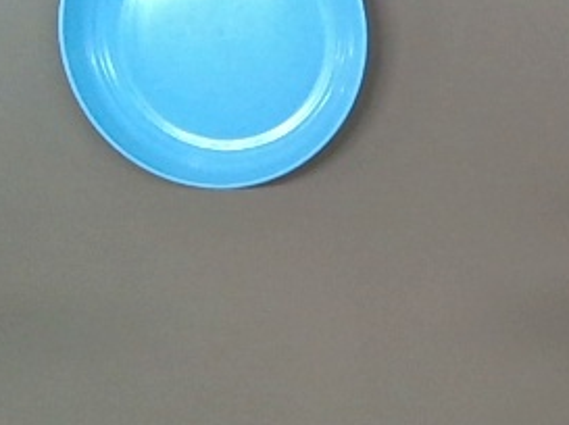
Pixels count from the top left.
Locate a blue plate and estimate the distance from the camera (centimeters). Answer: 215,30, 54.5 centimetres
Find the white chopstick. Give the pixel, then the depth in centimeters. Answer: No white chopstick in this image.
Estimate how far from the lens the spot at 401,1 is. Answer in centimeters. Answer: 52.3
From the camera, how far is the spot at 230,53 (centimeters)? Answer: 54.7
